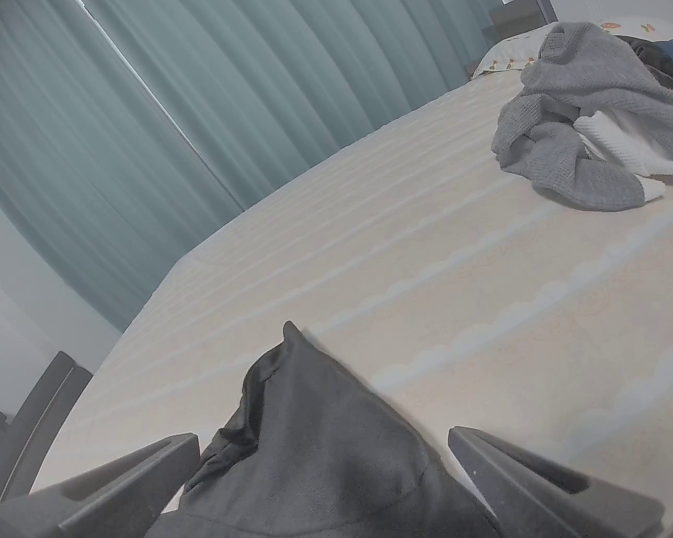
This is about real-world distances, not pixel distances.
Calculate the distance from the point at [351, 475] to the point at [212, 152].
1506 millimetres
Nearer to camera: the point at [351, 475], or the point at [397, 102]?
The point at [351, 475]
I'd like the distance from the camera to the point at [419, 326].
182 millimetres
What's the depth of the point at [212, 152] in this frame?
1273 millimetres
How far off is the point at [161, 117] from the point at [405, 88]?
1231 millimetres
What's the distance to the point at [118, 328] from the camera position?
1952 millimetres
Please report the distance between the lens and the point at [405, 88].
1164 millimetres
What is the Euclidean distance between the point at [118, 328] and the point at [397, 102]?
2704 millimetres
